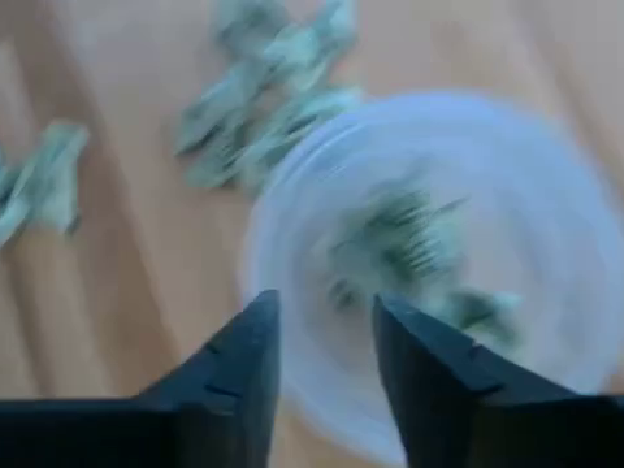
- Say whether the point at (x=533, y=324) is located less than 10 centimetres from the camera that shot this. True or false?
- false
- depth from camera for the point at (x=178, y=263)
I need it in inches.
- 8.8 inches
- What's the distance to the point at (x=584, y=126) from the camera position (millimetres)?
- 204 millimetres
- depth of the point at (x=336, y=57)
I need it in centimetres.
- 22.1 centimetres
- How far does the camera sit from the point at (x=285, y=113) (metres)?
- 0.218 metres
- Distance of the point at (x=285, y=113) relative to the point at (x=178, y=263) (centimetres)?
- 9.7 centimetres
